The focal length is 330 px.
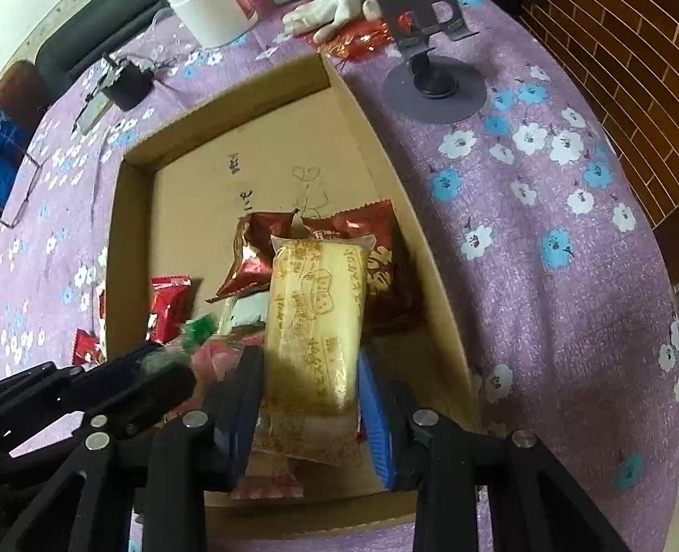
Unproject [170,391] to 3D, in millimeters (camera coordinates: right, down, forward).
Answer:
(-71, 50, 123)

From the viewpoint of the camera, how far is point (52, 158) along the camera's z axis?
402mm

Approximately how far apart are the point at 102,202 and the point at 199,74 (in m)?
0.188

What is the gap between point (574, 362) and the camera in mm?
144

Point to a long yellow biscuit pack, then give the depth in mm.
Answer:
(312, 315), 124 mm

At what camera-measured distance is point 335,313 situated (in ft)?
0.408

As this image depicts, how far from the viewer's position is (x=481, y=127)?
0.671ft

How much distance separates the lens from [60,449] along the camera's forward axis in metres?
0.072

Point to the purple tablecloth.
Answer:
(555, 337)

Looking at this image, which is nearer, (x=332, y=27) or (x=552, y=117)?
(x=552, y=117)

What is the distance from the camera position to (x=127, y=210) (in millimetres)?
243

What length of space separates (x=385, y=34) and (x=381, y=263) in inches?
8.80

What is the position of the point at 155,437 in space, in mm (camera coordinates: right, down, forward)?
(-45, 41, 67)

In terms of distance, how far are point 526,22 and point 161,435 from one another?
1255 mm

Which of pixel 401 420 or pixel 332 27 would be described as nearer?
pixel 401 420

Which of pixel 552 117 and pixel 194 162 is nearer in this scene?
pixel 552 117

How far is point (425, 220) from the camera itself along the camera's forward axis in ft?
0.644

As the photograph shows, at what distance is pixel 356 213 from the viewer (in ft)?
0.598

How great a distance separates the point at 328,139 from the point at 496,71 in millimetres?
148
